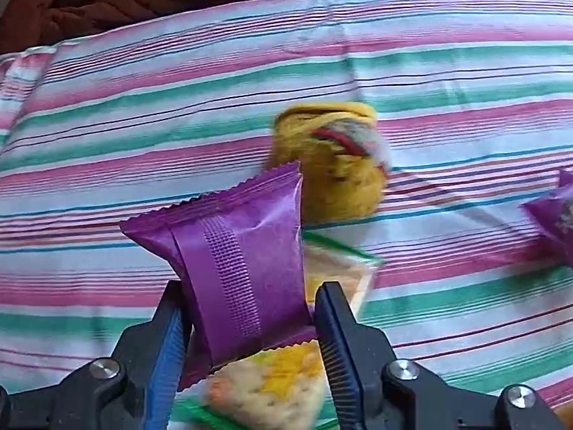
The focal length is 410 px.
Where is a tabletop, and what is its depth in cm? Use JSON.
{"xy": [492, 93], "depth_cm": 24.5}
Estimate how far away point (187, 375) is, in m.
0.112
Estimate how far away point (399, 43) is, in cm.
28.8
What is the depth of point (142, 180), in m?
0.262
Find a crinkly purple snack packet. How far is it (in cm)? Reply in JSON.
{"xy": [235, 258], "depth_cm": 10.9}
